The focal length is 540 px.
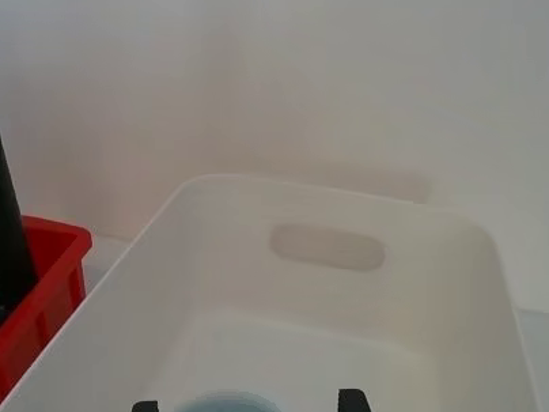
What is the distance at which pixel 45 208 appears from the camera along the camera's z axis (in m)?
0.49

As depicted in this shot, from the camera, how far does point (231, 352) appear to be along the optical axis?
0.36m

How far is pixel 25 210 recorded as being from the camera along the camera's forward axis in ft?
1.62

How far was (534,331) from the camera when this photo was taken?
424 mm

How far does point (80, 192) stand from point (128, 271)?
0.23 metres

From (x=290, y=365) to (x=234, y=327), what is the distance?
0.05m

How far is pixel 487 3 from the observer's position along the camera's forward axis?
1.135 ft

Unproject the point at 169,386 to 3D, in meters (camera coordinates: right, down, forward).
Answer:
(-0.068, 0.117, 0.334)

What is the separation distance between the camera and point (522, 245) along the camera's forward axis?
419mm

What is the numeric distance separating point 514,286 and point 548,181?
0.09 meters

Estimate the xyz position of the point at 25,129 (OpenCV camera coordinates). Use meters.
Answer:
(-0.215, -0.066, 0.452)

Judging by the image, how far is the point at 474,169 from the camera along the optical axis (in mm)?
397

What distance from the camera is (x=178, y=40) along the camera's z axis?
1.289 ft

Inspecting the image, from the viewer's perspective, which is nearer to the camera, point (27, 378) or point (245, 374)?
point (27, 378)

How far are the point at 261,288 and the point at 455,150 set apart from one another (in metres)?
0.17

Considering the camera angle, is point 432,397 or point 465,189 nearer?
point 432,397

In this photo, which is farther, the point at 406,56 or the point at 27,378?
the point at 406,56
